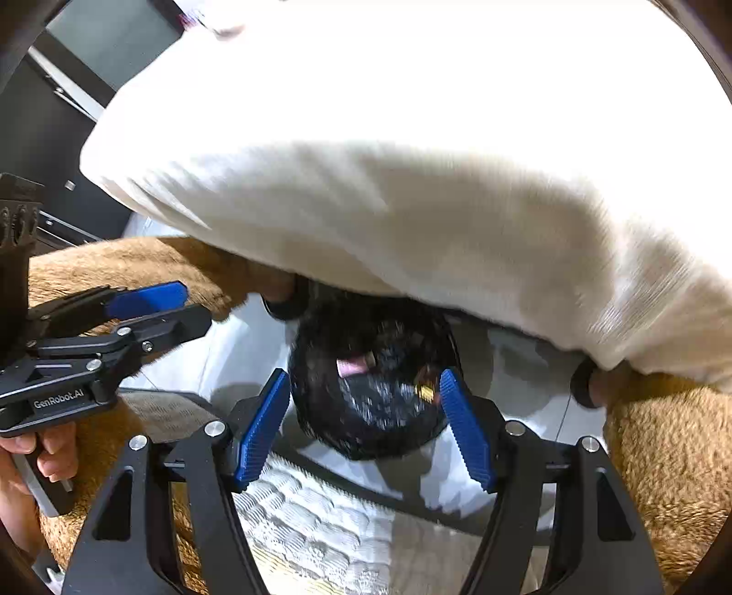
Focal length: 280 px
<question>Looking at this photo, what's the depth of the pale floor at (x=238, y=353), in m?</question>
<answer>0.611 metres</answer>
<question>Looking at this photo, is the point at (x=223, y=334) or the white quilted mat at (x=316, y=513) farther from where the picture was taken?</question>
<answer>the point at (x=223, y=334)</answer>
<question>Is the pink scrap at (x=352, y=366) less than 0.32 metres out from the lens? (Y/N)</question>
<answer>N</answer>
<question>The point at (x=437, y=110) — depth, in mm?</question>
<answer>65 millimetres</answer>
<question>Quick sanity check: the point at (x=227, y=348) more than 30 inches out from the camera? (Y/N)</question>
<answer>N</answer>
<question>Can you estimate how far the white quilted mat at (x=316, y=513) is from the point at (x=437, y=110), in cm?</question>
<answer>39.8 centimetres</answer>
